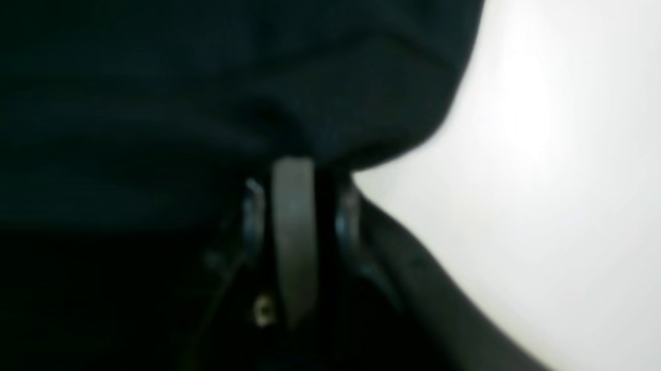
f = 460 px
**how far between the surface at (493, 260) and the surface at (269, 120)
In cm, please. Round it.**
10 cm

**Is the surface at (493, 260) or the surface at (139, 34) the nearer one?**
The surface at (139, 34)

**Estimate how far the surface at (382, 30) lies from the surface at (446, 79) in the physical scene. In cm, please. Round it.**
3 cm

